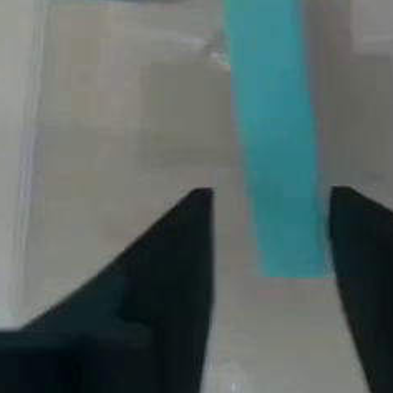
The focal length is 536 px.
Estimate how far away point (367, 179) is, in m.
0.134
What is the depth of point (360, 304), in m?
0.088
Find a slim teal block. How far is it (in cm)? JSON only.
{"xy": [271, 124], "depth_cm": 11.2}
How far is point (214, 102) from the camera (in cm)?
13.8
